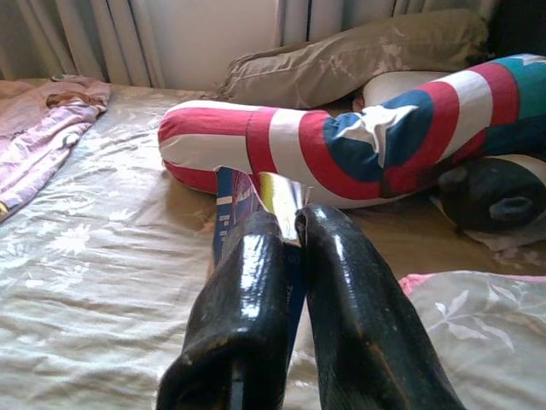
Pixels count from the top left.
**Question:** Tell me the distance from the viewpoint to the spot at pixel <324, 61>. Answer in inches. Roughly is fine. Answer in JSON.
**Answer:** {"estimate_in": 44}

**Question:** Tell me the distance from the viewpoint to the spot at pixel <44, 319>. Answer in inches. Roughly is fine. Answer in JSON.
**Answer:** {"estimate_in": 20}

**Question:** Tell me the distance from the viewpoint to the spot at pixel <469, 282>. Answer in inches. Roughly is fine. Answer in JSON.
**Answer:** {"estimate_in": 18}

**Question:** Tell me the distance from the viewpoint to the spot at pixel <501, 297>. Answer in inches. Roughly is fine. Answer in JSON.
**Answer:** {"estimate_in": 17}

**Question:** Tell me the distance from the viewpoint to the spot at pixel <37, 111>. Answer in inches. Roughly is fine. Answer in JSON.
**Answer:** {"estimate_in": 42}

**Question:** Tell me the distance from the viewpoint to the spot at pixel <37, 248>. Answer in inches. Roughly is fine. Answer in JSON.
**Answer:** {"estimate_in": 25}

